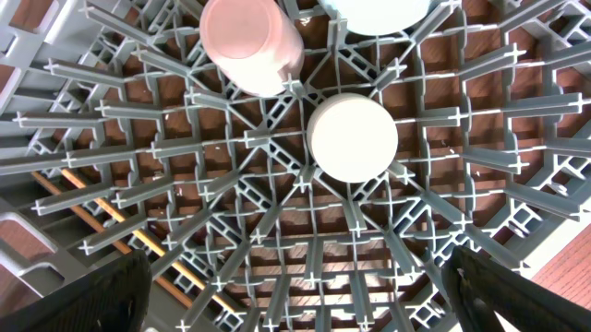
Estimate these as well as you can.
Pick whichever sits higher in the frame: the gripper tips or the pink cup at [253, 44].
The pink cup at [253, 44]
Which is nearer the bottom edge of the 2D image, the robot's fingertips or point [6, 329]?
Point [6, 329]
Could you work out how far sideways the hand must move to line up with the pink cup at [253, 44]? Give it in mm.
Left 26 millimeters
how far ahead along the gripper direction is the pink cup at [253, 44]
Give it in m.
0.14 meters
